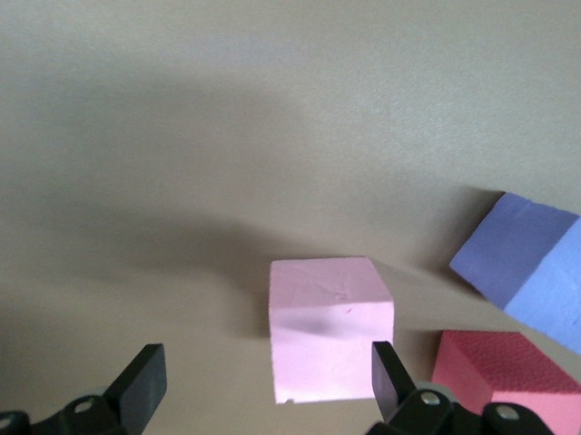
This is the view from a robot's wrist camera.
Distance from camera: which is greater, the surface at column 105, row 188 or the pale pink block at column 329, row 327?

surface at column 105, row 188

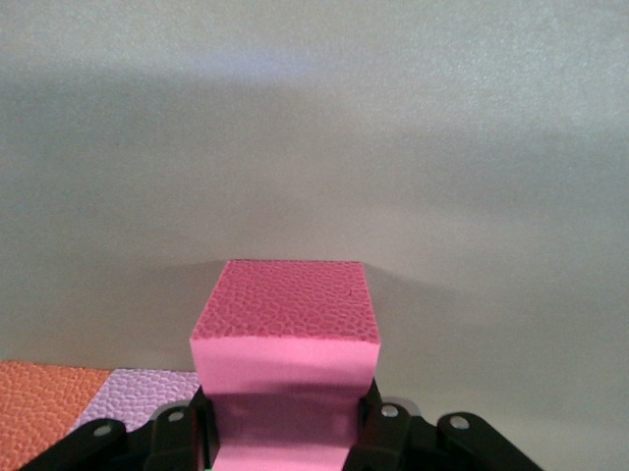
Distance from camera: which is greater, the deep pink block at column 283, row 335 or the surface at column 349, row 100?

surface at column 349, row 100

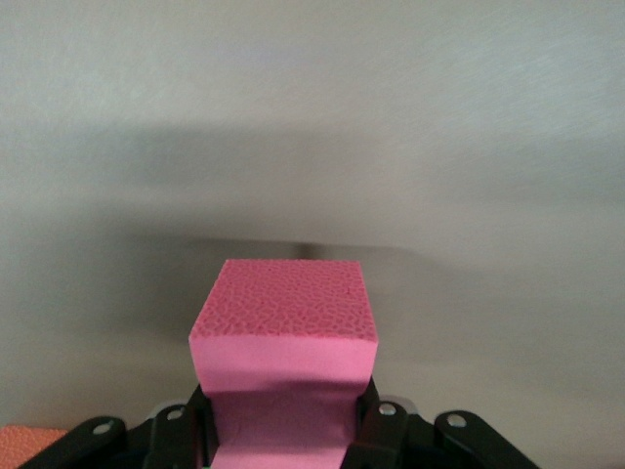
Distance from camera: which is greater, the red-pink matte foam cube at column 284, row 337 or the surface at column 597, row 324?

surface at column 597, row 324

